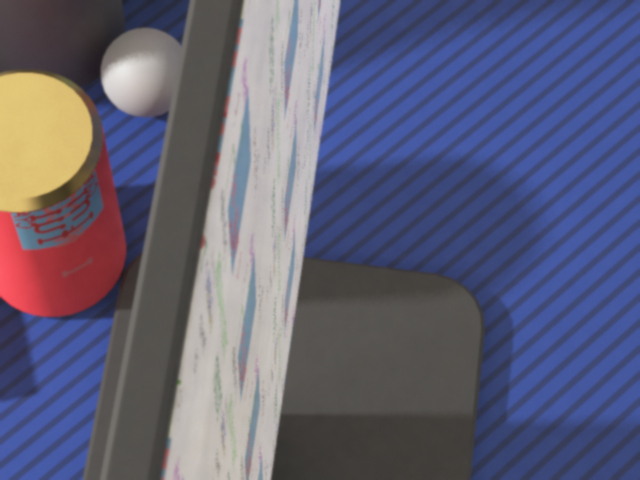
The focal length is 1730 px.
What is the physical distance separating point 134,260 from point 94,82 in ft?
0.34

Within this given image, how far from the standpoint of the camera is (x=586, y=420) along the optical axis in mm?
789

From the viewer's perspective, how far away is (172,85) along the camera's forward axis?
32.29 inches

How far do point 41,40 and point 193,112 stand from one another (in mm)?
544

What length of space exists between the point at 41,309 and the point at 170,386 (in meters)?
0.54

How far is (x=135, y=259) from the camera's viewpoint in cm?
80.7

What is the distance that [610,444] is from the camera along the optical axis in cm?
78.4

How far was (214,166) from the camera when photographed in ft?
0.93

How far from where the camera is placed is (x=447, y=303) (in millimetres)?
800

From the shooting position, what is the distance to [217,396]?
341mm

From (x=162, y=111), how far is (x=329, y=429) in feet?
0.57

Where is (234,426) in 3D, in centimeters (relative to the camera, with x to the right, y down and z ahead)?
(-2.0, 4.3, 39.8)

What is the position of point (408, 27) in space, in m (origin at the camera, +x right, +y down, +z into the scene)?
(0.045, -0.107, 0.873)

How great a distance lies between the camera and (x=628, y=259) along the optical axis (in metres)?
0.82

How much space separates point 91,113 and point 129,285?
0.378ft

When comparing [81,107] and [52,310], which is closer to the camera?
[81,107]

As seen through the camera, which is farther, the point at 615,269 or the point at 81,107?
the point at 615,269

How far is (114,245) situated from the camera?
2.557ft

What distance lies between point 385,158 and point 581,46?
0.12 meters

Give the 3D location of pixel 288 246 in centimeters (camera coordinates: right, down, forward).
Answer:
(-1.0, 0.2, 53.3)

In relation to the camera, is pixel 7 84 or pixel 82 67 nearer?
pixel 7 84
